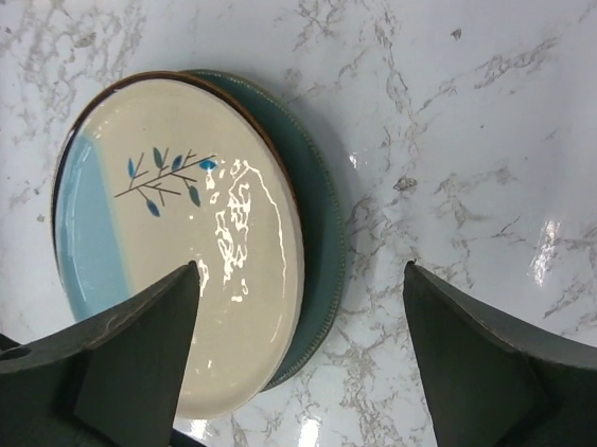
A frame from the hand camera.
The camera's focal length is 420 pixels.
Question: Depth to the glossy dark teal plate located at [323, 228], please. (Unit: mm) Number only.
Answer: 235

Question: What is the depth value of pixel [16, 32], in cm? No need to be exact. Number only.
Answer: 37

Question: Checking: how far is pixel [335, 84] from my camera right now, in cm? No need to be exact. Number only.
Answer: 24

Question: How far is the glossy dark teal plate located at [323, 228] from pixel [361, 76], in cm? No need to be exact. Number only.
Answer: 9

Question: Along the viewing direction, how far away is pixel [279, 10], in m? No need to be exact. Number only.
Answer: 0.25

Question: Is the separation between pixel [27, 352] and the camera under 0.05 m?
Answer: no

